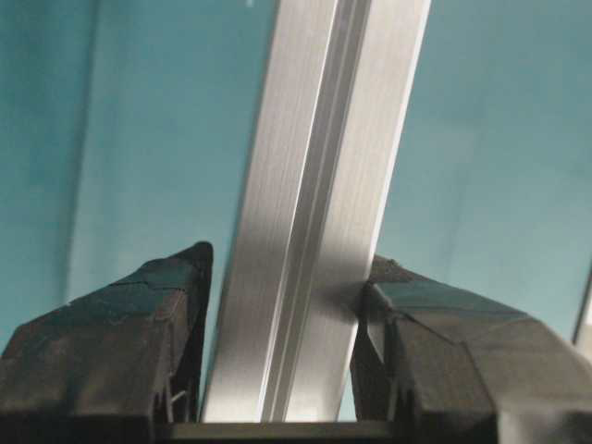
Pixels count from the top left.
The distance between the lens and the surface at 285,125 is 111 mm.
